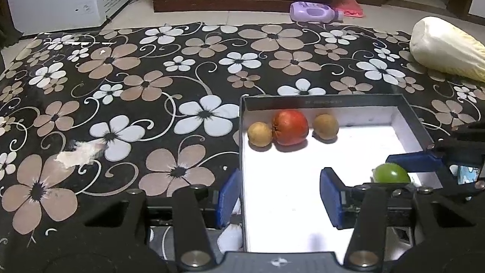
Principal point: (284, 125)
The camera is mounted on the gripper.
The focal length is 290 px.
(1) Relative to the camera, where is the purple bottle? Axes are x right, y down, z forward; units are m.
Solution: (0.119, -0.556, 1.582)
